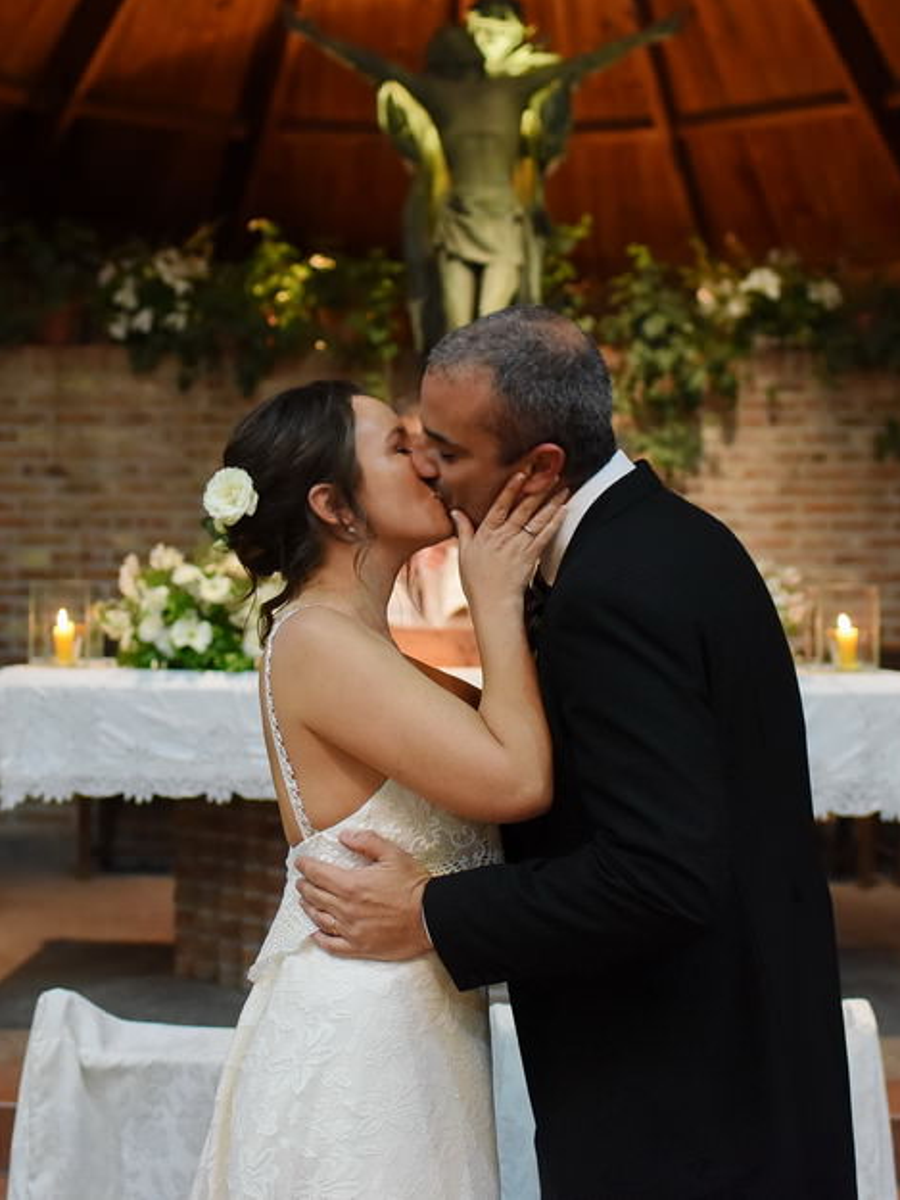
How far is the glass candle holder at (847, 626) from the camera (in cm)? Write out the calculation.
Edges: (846, 582), (846, 669)
Physical size ≈ 25.9 cm
Size in pixels = 669 − 582 = 87 px
Focal length ≈ 1650 px
Distance from the camera = focal length × physical size / size in pixels = 1650 × 25.9 / 87 = 491.2 cm
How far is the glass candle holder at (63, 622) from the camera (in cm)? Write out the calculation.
Edges: (59, 580), (59, 665)
Physical size ≈ 25.4 cm
Size in pixels = 665 − 580 = 85 px
Distance from the camera = focal length × physical size / size in pixels = 1650 × 25.4 / 85 = 493.1 cm
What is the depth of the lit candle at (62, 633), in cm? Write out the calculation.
Edges: (64, 607), (64, 665)
Physical size ≈ 16.4 cm
Size in pixels = 665 − 607 = 58 px
Distance from the camera = focal length × physical size / size in pixels = 1650 × 16.4 / 58 = 466.6 cm
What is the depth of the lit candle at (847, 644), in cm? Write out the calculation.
Edges: (844, 612), (844, 670)
Physical size ≈ 16.0 cm
Size in pixels = 670 − 612 = 58 px
Distance from the camera = focal length × physical size / size in pixels = 1650 × 16.0 / 58 = 455.2 cm
